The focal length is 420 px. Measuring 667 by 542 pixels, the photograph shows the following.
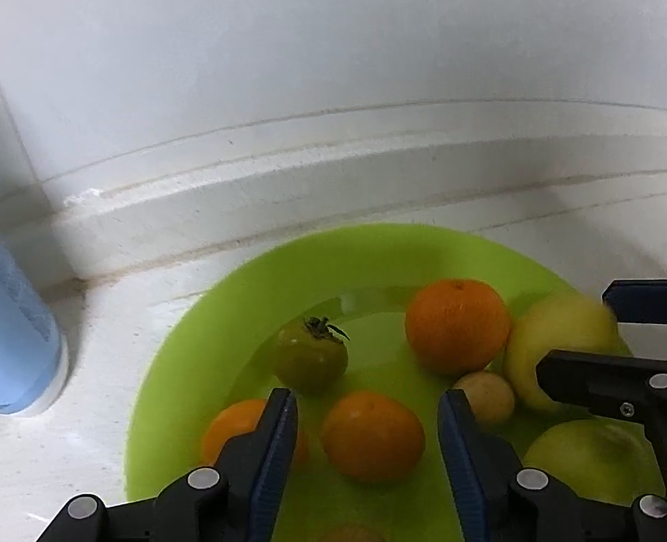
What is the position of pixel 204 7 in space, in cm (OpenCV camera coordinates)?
(-5.7, -11.2, 14.8)

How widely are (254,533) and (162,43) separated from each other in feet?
0.60

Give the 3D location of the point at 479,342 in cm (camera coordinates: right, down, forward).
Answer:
(5.6, 2.7, 15.2)

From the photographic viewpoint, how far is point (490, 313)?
0.15 meters

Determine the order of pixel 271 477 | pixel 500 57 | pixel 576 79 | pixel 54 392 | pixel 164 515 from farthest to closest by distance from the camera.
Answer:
pixel 576 79
pixel 500 57
pixel 54 392
pixel 271 477
pixel 164 515

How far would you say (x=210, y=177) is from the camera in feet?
0.66

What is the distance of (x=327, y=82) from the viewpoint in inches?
7.67

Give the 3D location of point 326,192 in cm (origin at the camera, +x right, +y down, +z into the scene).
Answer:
(-0.4, -4.3, 22.8)

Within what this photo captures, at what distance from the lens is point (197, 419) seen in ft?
0.49

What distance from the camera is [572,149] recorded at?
257 millimetres

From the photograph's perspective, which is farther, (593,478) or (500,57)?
(500,57)

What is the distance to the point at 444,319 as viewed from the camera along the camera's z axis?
0.508 feet

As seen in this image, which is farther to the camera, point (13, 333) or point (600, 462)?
point (13, 333)

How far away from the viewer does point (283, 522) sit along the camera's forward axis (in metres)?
0.13

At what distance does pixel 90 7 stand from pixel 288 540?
0.22 m

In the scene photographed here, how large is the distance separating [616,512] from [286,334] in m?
0.13

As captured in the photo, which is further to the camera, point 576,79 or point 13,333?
point 576,79

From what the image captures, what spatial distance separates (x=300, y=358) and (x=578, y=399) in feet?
0.33

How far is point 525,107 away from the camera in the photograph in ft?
0.78

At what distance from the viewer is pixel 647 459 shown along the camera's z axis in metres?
0.10

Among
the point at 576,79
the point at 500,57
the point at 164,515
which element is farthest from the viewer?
the point at 576,79

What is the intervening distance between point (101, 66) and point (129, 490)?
172mm

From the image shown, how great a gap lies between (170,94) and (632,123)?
332mm
